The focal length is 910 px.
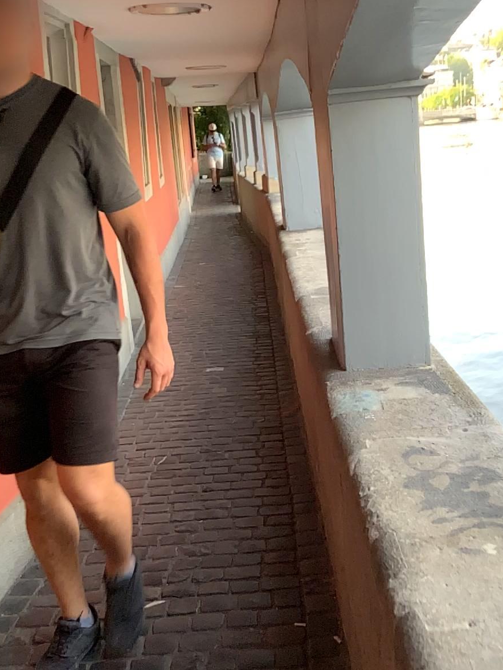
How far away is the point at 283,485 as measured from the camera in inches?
138

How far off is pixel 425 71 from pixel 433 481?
3.85 feet

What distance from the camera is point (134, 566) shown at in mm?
2956

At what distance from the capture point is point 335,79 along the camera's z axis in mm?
2583

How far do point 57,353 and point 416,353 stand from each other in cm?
116

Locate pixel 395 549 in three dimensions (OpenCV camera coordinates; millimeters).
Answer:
(266, 396, 1670)

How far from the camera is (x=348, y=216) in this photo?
2.75 meters

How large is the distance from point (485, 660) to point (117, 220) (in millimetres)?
1403

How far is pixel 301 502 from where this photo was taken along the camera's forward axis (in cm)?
332

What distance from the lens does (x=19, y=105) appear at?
2.16m

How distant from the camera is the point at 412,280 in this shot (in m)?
2.78

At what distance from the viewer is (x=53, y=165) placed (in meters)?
2.13

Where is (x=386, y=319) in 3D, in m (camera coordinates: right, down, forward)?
(0.42, -0.05, 2.78)

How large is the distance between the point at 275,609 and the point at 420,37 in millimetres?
1618

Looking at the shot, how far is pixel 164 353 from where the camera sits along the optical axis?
227 centimetres

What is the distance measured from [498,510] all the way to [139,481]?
2136mm

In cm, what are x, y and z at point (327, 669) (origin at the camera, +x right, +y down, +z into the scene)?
(20, 86, 234)
